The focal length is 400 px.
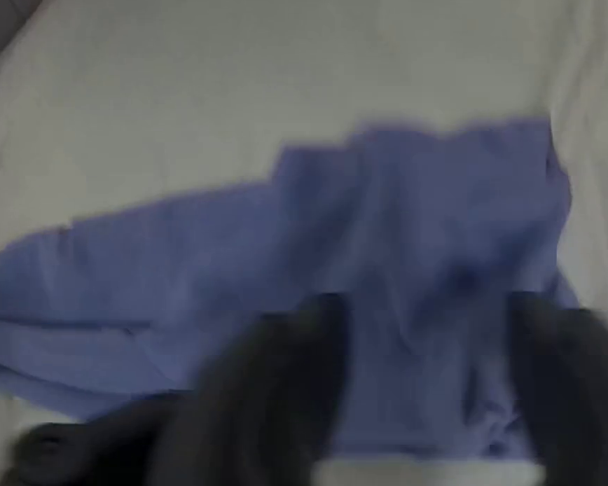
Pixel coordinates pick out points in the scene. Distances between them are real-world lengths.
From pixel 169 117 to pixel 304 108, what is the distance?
135mm

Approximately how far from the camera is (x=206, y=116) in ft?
1.04

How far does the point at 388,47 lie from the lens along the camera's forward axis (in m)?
0.27

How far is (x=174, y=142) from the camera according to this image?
1.047ft

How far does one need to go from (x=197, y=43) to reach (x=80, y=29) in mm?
386

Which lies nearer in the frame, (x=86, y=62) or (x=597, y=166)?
(x=597, y=166)

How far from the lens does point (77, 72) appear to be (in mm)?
479

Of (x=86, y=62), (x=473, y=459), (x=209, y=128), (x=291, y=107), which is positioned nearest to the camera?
(x=473, y=459)

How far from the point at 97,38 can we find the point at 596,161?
2.103 feet

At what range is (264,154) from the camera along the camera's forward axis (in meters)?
0.27

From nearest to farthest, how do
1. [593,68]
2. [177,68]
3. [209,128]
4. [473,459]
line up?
[473,459] < [593,68] < [209,128] < [177,68]

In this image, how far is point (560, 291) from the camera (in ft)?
0.54

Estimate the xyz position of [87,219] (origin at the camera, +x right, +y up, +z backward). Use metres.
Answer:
(-0.189, 0.009, -0.326)

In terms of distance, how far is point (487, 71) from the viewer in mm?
226

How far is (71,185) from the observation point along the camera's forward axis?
359 millimetres

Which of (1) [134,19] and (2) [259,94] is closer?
(2) [259,94]

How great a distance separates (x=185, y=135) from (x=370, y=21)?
181 mm

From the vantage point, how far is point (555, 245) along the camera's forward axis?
17.2 centimetres

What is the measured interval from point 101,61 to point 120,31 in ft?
0.20

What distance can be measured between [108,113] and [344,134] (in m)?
0.28

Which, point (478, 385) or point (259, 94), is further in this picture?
point (259, 94)

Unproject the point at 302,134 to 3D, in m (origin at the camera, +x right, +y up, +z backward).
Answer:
(-0.002, 0.073, -0.266)

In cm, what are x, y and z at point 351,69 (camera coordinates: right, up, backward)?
(3.2, 12.7, -27.4)
